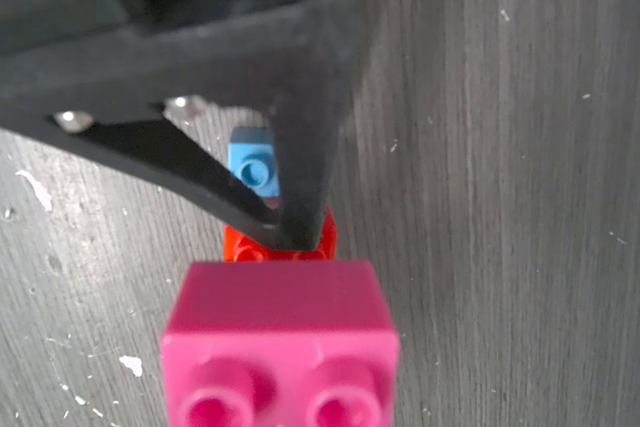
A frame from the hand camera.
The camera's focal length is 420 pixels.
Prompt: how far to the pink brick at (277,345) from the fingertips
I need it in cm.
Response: 5

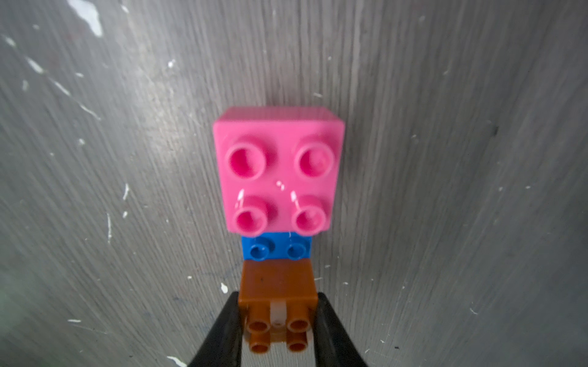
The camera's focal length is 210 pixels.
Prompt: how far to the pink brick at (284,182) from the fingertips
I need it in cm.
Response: 6

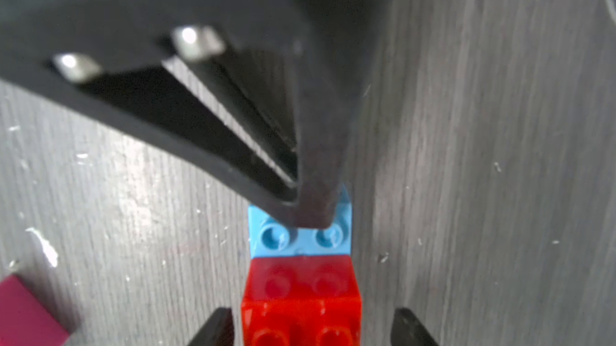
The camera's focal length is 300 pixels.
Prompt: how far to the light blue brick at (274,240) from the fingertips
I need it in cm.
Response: 3

